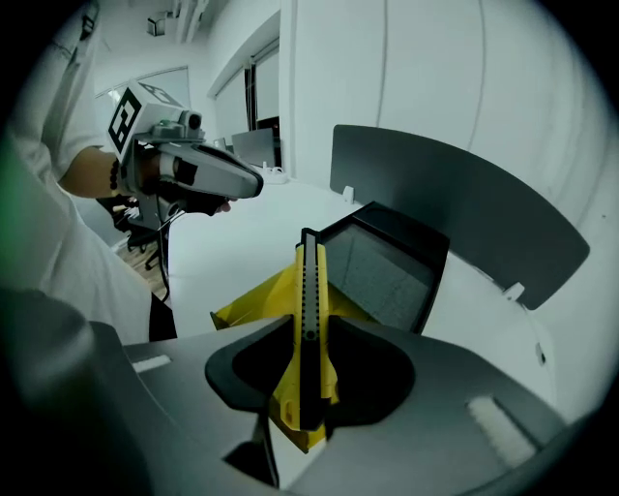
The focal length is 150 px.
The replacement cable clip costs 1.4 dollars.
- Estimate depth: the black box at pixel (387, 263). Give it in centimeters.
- 22.3 centimeters.
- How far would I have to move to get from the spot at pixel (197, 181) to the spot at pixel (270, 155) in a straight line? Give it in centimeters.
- 80.7 centimeters.
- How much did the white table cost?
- Can't tell from the photo.
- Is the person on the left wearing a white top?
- Yes, a white top.
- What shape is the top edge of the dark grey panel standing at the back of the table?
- Its top edge is a long curve that slopes down to the right.
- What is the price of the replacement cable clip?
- The replacement cable clip costs 1.4 dollars.
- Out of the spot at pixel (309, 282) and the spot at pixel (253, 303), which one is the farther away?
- The spot at pixel (253, 303).
